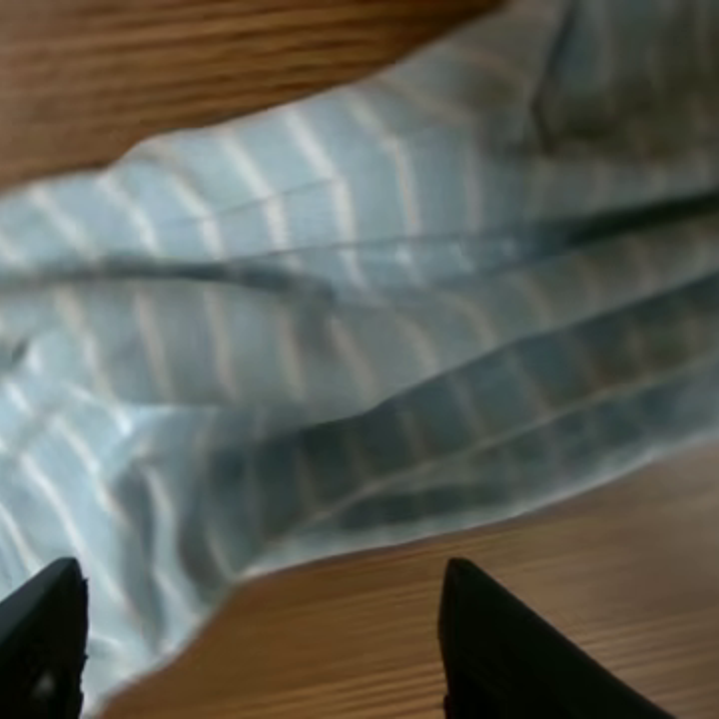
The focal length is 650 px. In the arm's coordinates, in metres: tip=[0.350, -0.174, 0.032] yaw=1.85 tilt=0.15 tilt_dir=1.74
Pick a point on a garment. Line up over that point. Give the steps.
Garment: pixel (282, 346)
Where the gripper would land: (236, 443)
Gap right in the picture ≈ 0.009 m
Gap up in the picture ≈ 0.023 m
Picture right, in the arm's axes = (cos(yaw), sin(yaw)) = (cos(1.85), sin(1.85)) = (-0.276, 0.961)
Picture up, in the arm's axes = (-sin(yaw), cos(yaw)) = (-0.961, -0.276)
Move = gap right × picture right + gap up × picture up = 0.009 × (-0.276, 0.961) + 0.023 × (-0.961, -0.276) = (-0.025, 0.002) m
Target = tip + move = (0.350, -0.174) + (-0.025, 0.002) = (0.325, -0.172) m
Length of the move = √((-0.025)² + 0.002²) = 0.025 m
Lined up already (within 0.02 m)? 0.025 ≥ 0.02, so no
